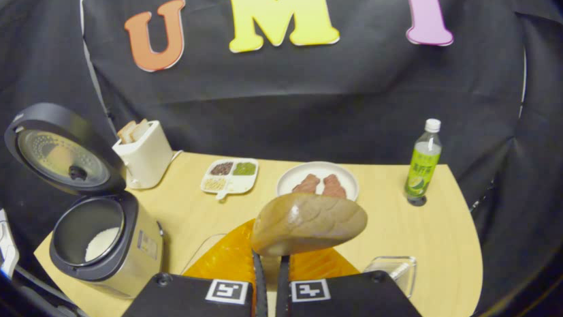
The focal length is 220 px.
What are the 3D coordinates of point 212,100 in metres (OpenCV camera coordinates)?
(-0.252, -0.236, 0.744)

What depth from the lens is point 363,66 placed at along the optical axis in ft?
1.897

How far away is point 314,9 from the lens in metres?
0.509

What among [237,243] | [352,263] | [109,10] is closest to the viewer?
[237,243]

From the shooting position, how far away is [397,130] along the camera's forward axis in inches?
26.33

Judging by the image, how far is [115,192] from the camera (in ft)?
1.146

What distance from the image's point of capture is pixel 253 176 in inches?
24.49

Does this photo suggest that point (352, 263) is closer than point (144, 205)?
Yes

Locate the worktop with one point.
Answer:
(443, 253)

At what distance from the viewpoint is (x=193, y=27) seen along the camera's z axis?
585 mm

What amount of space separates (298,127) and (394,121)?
1.094ft

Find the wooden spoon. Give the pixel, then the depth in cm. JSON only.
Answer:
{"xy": [308, 223], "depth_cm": 7.2}

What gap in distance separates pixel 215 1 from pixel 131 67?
1.501 ft

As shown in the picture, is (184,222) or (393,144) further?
(393,144)

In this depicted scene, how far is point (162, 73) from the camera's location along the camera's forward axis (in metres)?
0.701

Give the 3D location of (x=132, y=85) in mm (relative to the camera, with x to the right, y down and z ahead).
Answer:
(-631, -332, 721)

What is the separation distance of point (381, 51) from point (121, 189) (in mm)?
783

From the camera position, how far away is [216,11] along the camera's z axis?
1.796 feet

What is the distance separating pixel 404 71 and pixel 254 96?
50.8 cm
